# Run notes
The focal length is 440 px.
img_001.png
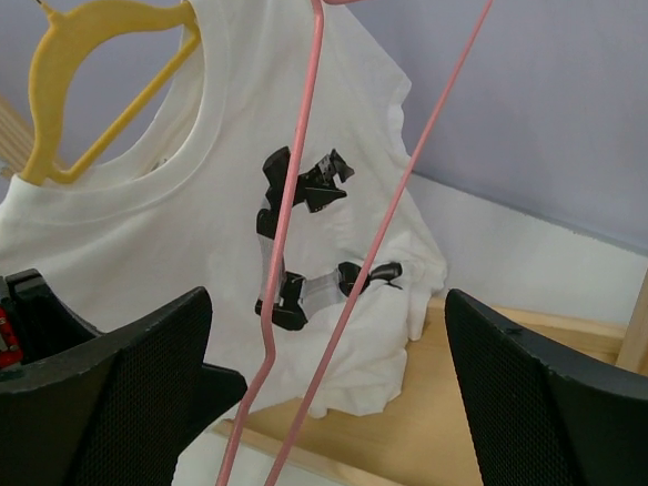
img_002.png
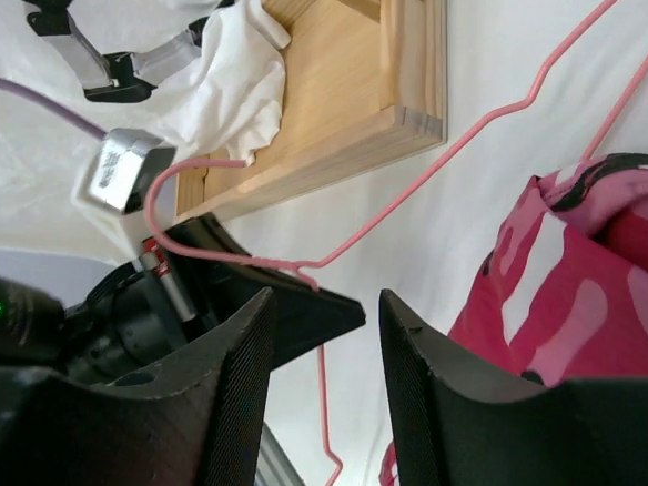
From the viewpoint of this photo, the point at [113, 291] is 260 millimetres away.
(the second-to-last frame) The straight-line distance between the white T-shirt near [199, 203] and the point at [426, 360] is 353 millimetres.
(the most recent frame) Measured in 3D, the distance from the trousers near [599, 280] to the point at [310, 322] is 158 millimetres.
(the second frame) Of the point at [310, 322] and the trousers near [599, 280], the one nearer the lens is the trousers near [599, 280].
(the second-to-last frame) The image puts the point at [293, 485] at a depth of 522 millimetres.
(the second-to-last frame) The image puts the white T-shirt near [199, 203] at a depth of 367 millimetres.
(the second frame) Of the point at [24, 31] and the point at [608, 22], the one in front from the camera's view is the point at [608, 22].
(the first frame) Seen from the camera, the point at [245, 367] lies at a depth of 447 millimetres.
